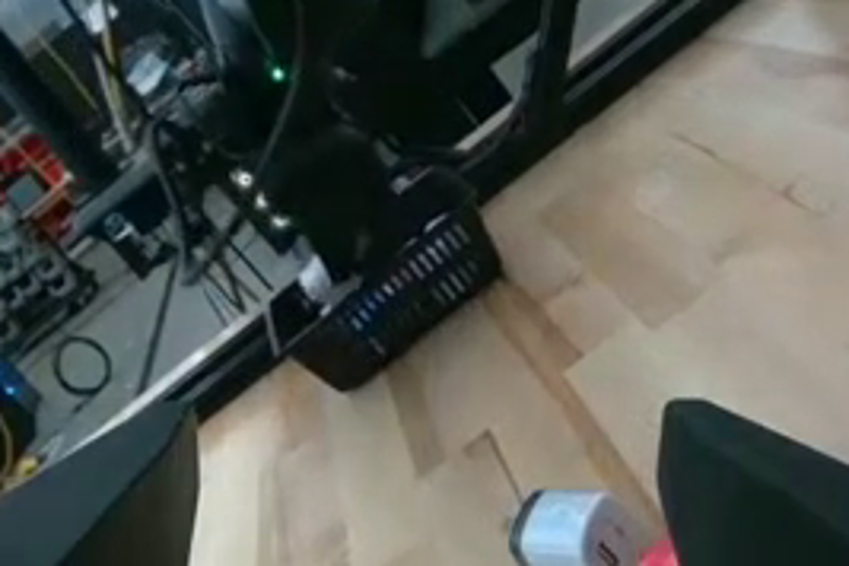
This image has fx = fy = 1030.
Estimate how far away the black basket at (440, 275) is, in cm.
61.4
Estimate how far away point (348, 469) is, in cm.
56.2
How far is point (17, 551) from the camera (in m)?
0.070
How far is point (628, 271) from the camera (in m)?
0.525
